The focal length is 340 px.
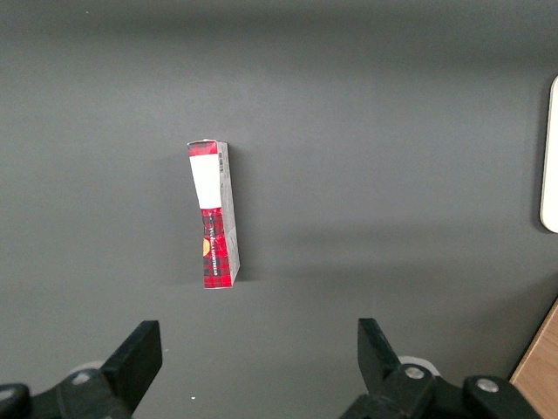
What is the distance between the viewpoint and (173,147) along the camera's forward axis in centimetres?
51.2

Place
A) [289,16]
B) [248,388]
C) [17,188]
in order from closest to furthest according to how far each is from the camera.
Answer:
[289,16], [17,188], [248,388]

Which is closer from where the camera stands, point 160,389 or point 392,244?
point 392,244

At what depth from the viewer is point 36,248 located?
21.30 inches

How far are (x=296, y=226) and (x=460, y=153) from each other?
0.902 ft

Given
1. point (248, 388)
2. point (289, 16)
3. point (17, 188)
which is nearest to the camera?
point (289, 16)

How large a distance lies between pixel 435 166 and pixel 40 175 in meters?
0.61

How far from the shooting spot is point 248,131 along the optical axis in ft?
1.67

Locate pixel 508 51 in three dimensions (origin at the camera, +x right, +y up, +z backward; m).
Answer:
(0.330, 0.235, -0.488)

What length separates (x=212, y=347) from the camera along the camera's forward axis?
0.58 metres

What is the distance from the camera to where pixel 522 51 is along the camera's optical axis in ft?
1.60

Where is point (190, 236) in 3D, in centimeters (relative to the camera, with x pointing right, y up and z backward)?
(-14.5, -3.7, -54.0)

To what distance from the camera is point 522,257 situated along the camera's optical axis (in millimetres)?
548

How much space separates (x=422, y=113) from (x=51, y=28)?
551 millimetres

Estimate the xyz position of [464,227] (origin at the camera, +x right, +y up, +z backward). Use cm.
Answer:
(29.2, -2.1, -53.8)

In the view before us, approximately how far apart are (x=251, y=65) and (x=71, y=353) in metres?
0.56

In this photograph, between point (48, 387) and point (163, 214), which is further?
point (48, 387)

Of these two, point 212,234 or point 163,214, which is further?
point 163,214

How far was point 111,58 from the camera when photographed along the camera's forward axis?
0.49 metres

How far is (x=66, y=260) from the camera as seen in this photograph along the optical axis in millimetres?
545

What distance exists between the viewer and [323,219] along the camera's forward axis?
0.54 meters

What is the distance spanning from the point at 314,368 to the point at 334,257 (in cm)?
20.7

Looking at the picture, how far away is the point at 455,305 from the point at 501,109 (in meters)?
0.32
